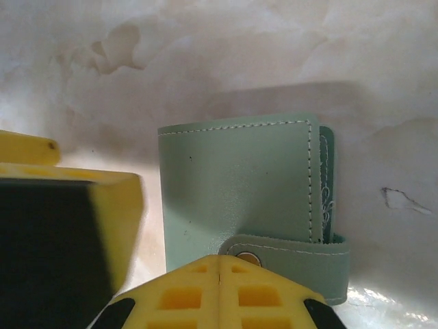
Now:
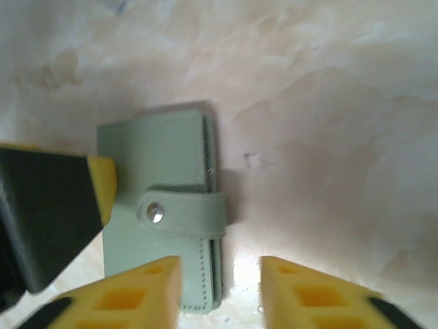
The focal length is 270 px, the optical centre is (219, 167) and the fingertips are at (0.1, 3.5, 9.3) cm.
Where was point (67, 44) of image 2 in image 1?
[126, 15]
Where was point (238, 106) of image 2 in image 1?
[382, 121]
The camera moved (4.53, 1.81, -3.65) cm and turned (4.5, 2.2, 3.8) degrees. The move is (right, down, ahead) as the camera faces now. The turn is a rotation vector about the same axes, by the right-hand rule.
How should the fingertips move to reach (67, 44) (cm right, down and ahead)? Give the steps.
In image 1: (126, 15)
Lens distortion: small
Without the rotation = (126, 15) rotated by (-4.5, -2.2, -3.8) degrees = (109, 46)
Shift in x = 109 - 67 = 42 px
Pixels from centre = 109 - 219 = -110 px
Depth = (focal length * move right - pixels from centre * move ahead) / shift = (270 * 4.53 - (-110) * (-3.65)) / 42 = (1223.1 - 401.5) / 42 = 821.6 / 42 = 19.6 cm
Right of the camera ≈ -11.2 cm
Down from the camera ≈ -9.0 cm
From the fingertips = (right, down, depth) - fingertips = (-11.2, -9.0, 19.6) - (0.1, 3.5, 9.3) = (-11.3, -12.5, 10.3) cm
Between the fingers? no
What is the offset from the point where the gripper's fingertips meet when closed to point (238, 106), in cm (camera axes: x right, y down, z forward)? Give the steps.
In image 1: (382, 121)
Lens distortion: small
Without the rotation = (382, 121) rotated by (-4.5, -2.2, -3.8) degrees = (364, 133)
Shift in x = 364 - 238 = 126 px
Pixels from centre = 364 - 219 = 145 px
Depth = (focal length * move right - pixels from centre * move ahead) / shift = (270 * 4.53 - 145 * (-3.65)) / 126 = (1223.1 - (-529.25)) / 126 = 1752.35 / 126 = 13.9 cm
Right of the camera = (x - centre x) * depth / focal length = (238 - 219) * 13.9 / 270 = 1.0 cm
Down from the camera = (y - centre y) * depth / focal length = (106 - 167) * 13.9 / 270 = -3.1 cm
From the fingertips = (right, down, depth) - fingertips = (1.0, -3.1, 13.9) - (0.1, 3.5, 9.3) = (0.9, -6.6, 4.6) cm
Between the fingers? no
